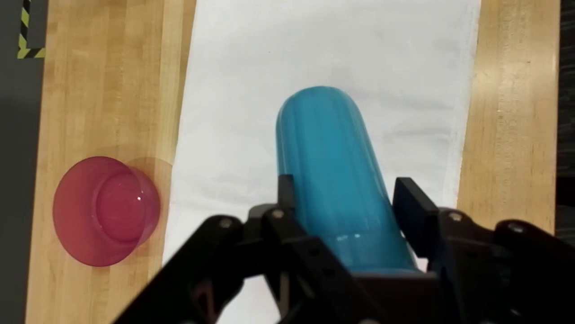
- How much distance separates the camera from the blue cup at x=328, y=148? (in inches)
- 6.6 in
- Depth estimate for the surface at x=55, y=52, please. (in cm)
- 45.9 cm
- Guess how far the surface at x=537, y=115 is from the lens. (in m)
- 0.319 m
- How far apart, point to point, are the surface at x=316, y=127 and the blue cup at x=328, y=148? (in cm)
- 1.7 cm
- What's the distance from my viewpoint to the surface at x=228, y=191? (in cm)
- 38.0 cm
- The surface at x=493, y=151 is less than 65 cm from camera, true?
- yes
